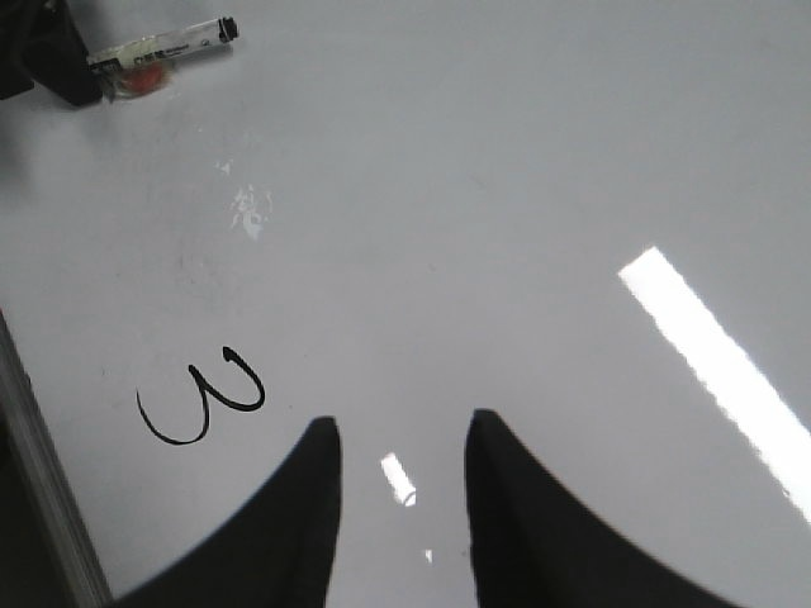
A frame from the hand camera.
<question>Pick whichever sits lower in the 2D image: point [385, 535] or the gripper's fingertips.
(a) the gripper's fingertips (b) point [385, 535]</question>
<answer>(b) point [385, 535]</answer>
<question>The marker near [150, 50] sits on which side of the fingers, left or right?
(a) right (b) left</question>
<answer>(b) left</answer>
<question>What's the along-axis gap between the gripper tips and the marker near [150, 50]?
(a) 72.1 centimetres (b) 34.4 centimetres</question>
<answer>(b) 34.4 centimetres</answer>
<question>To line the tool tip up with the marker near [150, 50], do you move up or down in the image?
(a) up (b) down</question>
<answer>(a) up</answer>
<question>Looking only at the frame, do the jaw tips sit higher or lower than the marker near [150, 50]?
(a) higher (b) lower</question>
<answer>(b) lower</answer>
